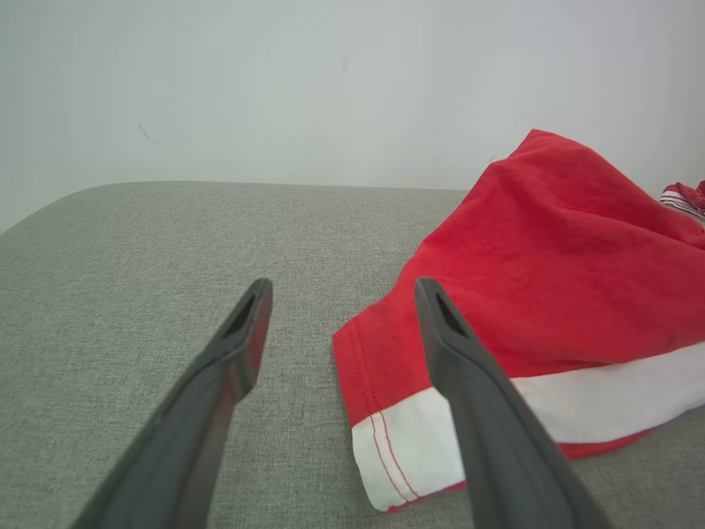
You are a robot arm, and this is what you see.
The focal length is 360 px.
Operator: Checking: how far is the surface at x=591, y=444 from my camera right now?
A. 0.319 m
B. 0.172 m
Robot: B
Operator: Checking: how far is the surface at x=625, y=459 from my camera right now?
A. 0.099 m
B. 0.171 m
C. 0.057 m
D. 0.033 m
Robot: B
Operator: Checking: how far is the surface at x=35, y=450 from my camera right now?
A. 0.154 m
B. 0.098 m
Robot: A
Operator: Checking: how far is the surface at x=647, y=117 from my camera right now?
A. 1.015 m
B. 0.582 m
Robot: B
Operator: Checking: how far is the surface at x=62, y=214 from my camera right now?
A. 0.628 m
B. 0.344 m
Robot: B
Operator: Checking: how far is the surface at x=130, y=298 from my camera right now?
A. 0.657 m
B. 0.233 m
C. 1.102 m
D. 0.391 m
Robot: B
